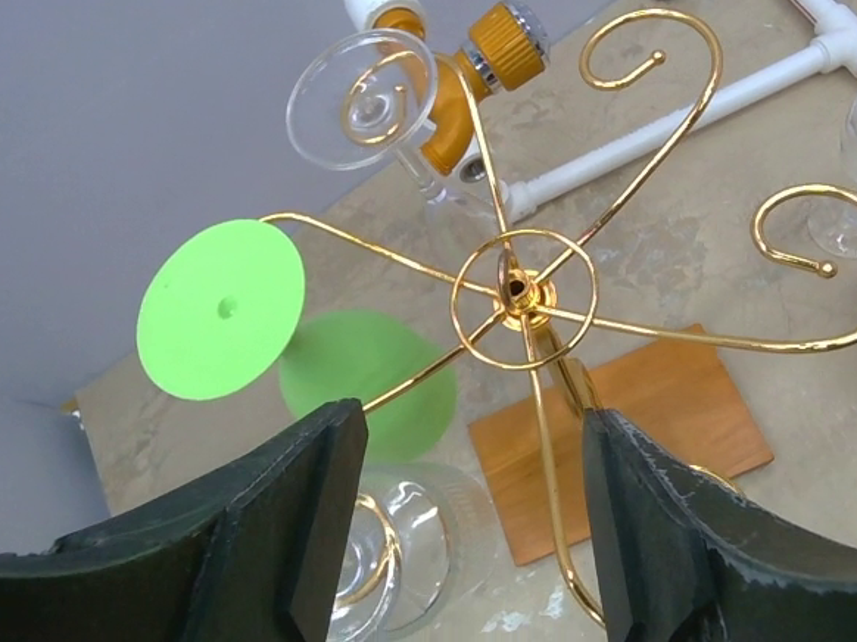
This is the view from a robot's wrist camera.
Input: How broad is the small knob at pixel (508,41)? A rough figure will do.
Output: 4 cm
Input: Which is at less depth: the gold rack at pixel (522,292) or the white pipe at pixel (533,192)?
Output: the gold rack
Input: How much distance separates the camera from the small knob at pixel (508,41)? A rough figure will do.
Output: 30 cm
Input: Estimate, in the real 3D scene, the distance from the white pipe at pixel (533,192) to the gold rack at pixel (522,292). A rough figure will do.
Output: 38 cm
